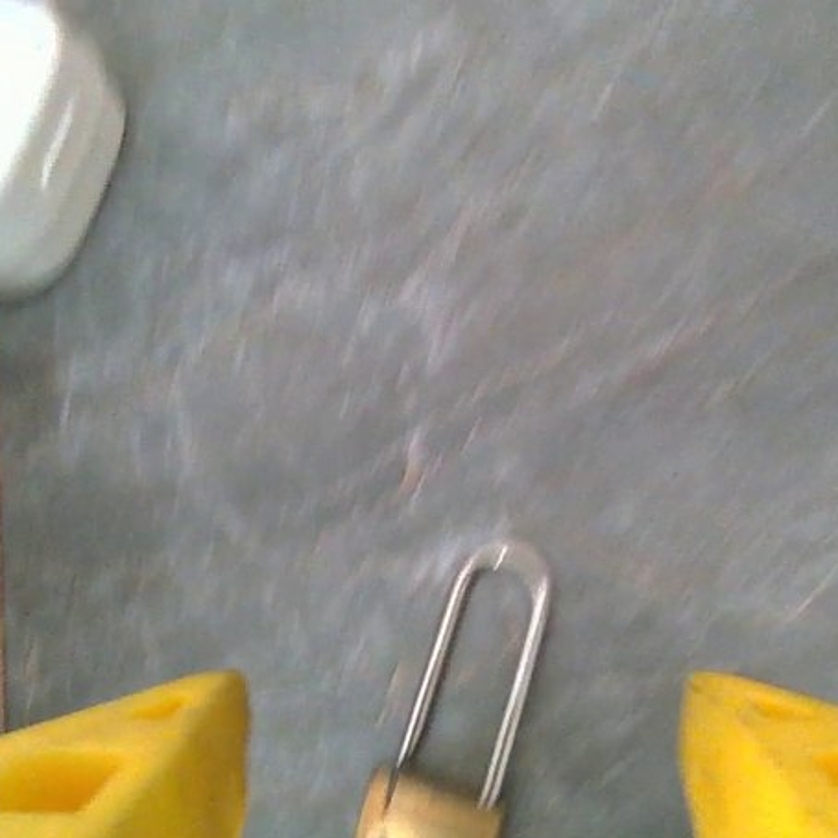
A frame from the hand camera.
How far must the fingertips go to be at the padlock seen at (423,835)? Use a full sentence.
From the end effector fingertips to the padlock seen at (423,835) it is 76 millimeters.
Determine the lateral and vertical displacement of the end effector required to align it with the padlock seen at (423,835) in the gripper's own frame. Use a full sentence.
To line the gripper up with the padlock seen at (423,835) in its own frame, it should move 9 millimeters left and 69 millimeters down.
